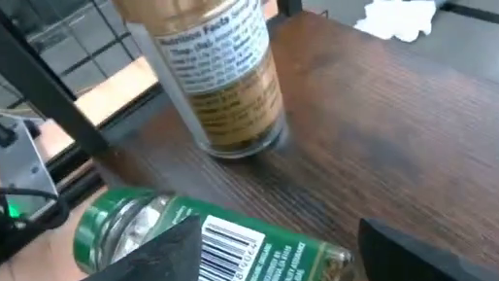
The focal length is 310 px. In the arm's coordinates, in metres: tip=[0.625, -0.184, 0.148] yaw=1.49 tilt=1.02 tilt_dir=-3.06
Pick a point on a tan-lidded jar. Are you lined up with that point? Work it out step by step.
Tan-lidded jar: pixel (214, 78)
Where the gripper would land if lowered straight down: (281, 229)
Offset right in the image ≈ -0.022 m
Offset up in the image ≈ 0.061 m
Image right, in the arm's axes = (cos(yaw), sin(yaw)) = (cos(1.49), sin(1.49)) = (0.081, 0.997)
Image up, in the arm's axes = (-sin(yaw), cos(yaw)) = (-0.997, 0.081)
Move = offset right * image right + offset up * image up = -0.022 * (0.081, 0.997) + 0.061 * (-0.997, 0.081) = (-0.063, -0.017) m
New position = tip + move = (0.625, -0.184) + (-0.063, -0.017) = (0.562, -0.201) m
Length of the move = sqrt((-0.063)^2 + (-0.017)^2) = 0.065 m
Lined up (within 0.02 m)? 0.065 >= 0.02, so no
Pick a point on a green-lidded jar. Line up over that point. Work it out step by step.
Green-lidded jar: pixel (218, 267)
Where the gripper would land if lowered straight down: (281, 229)
Offset right in the image ≈ -0.021 m
Offset up in the image ≈ -0.013 m
Image right, in the arm's axes = (cos(yaw), sin(yaw)) = (cos(1.49), sin(1.49)) = (0.081, 0.997)
Image up, in the arm's axes = (-sin(yaw), cos(yaw)) = (-0.997, 0.081)
Move = offset right * image right + offset up * image up = -0.021 * (0.081, 0.997) + (-0.013) * (-0.997, 0.081) = (0.011, -0.022) m
New position = tip + move = (0.625, -0.184) + (0.011, -0.022) = (0.636, -0.206) m
Length of the move = sqrt(0.011^2 + (-0.022)^2) = 0.025 m
Lined up to begin with (within 0.02 m)? 0.025 >= 0.02, so no
